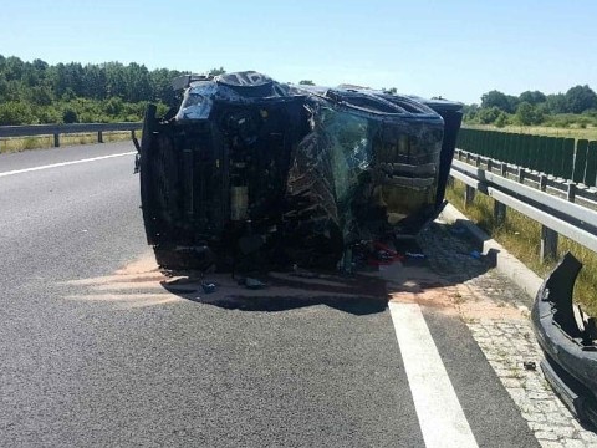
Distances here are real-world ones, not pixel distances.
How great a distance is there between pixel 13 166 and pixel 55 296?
1240 cm

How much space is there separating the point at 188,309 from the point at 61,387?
181 cm

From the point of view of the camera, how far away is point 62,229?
8.89 meters

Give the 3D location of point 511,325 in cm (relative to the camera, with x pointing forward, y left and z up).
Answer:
(532, -163, -78)

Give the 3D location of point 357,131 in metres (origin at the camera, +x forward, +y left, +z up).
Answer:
(6.81, -0.58, 0.91)

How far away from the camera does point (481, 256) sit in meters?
7.88

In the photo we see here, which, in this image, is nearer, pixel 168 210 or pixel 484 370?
pixel 484 370

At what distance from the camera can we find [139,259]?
293 inches

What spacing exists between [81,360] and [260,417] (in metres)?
1.39

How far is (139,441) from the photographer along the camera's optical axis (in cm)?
329

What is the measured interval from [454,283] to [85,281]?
348 cm

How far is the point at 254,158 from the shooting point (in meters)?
6.71

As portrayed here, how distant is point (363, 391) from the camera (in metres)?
3.96

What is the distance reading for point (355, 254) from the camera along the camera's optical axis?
7707mm

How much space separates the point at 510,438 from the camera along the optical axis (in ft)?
11.1

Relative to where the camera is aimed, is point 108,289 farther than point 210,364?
Yes

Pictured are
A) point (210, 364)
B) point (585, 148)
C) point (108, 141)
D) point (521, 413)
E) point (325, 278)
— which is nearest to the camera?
point (521, 413)

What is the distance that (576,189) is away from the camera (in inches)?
343

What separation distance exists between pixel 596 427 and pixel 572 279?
1.25 metres

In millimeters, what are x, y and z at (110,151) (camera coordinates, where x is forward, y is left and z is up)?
(24895, 6703, 2589)

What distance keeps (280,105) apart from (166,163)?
1.24 metres

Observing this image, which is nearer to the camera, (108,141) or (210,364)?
(210,364)

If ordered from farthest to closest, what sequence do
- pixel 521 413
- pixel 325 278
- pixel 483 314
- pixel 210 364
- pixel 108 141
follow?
pixel 108 141 → pixel 325 278 → pixel 483 314 → pixel 210 364 → pixel 521 413
